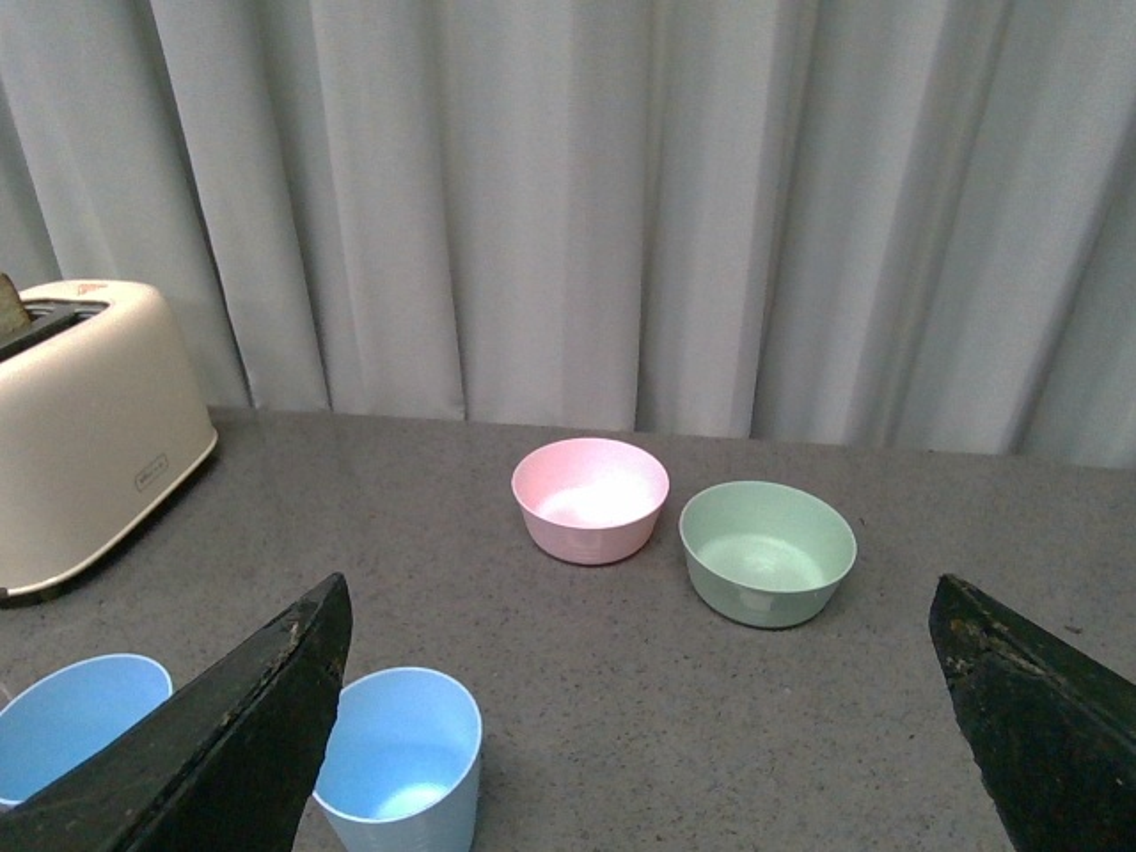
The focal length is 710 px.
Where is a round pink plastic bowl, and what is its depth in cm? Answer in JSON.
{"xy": [590, 501], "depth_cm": 58.8}
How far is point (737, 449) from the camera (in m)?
0.666
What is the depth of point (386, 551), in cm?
54.0
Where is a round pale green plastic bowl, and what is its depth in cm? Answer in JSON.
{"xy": [765, 552], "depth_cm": 52.7}
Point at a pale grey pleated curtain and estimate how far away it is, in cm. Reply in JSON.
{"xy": [586, 196], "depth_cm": 57.3}
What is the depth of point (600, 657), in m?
0.445
